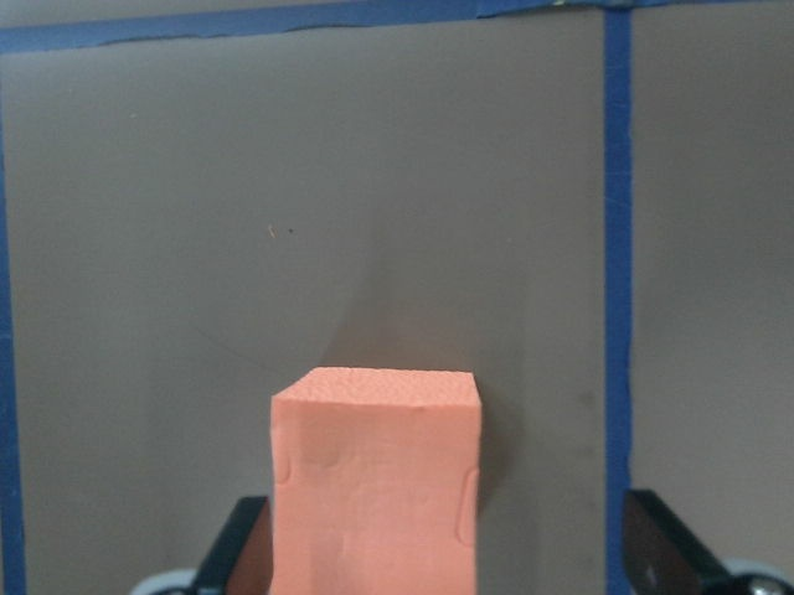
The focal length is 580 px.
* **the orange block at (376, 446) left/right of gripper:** Left
